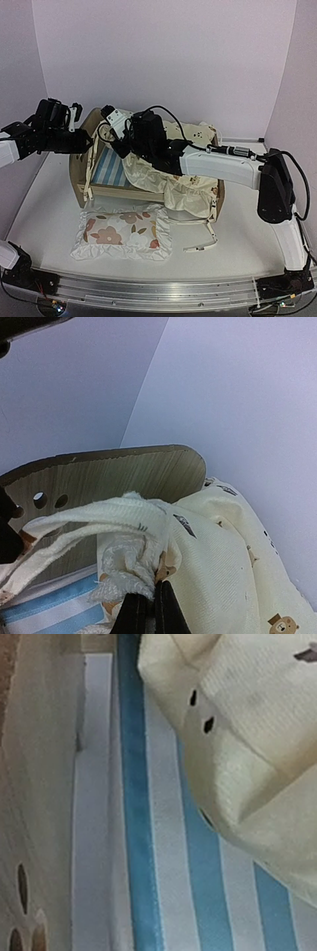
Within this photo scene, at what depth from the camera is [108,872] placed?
0.277 meters

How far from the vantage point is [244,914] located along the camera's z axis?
0.277 m

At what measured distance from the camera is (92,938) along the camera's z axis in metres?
0.348

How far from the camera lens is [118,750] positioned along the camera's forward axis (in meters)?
0.315

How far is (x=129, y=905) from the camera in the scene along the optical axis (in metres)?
0.265

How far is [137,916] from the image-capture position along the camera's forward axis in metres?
0.263

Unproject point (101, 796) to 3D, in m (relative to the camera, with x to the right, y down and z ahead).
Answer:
(-0.044, 0.003, 0.391)

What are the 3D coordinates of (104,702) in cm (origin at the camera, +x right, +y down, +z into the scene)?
(-4.8, -7.8, 44.1)

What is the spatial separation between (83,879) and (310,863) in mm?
258

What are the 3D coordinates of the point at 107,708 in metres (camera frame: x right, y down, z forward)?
(-0.045, -0.072, 0.439)

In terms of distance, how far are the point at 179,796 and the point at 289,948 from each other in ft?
0.358

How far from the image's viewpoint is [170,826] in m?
0.295

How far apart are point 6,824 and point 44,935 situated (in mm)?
73

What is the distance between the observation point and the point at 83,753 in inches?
16.30

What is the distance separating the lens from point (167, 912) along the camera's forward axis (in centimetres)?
27.2
